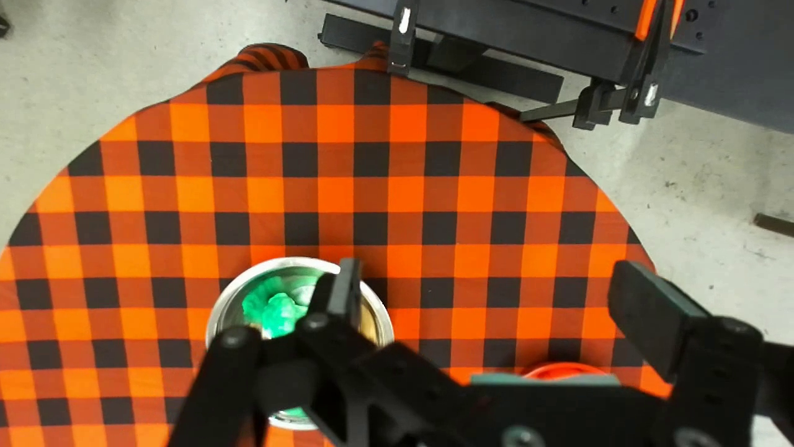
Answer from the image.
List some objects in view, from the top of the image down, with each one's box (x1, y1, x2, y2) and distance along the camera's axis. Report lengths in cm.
1. orange black checkered tablecloth: [0, 45, 664, 447]; 54.4 cm
2. silver metal bowl: [205, 257, 394, 430]; 49.4 cm
3. green plastic object: [242, 277, 314, 338]; 52.1 cm
4. red bowl: [524, 362, 607, 381]; 54.7 cm

